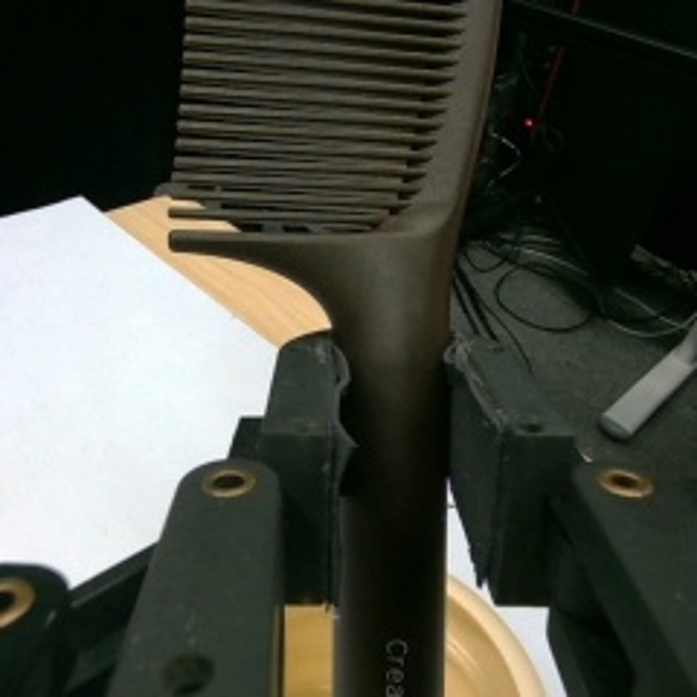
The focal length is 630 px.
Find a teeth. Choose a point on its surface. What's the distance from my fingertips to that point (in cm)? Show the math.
Where the fingertips would meet: at (388, 384), depth ≈ 11.2 cm
Teeth: at (315, 79), depth ≈ 8.5 cm
Ahead = object depth - fingertip depth = 8.5 - 11.2 = -2.7 cm
Right of the fingertips ≈ -1.2 cm
Down from the fingertips ≈ -4.3 cm
Straight-line distance = √(ahead² + right² + down²) = √((-2.7)² + (-1.2)² + (-4.3)²) = 5.2 cm
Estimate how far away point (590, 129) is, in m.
1.564
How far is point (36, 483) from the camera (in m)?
0.304
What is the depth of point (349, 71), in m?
0.086
